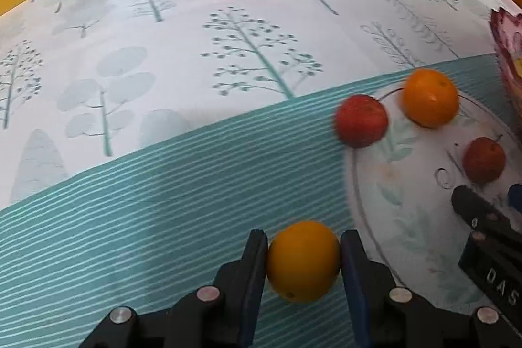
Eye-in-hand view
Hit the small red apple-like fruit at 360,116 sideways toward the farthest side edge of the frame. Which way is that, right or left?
Left

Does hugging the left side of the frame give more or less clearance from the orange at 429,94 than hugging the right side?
More

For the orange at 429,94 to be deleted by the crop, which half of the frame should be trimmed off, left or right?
Right

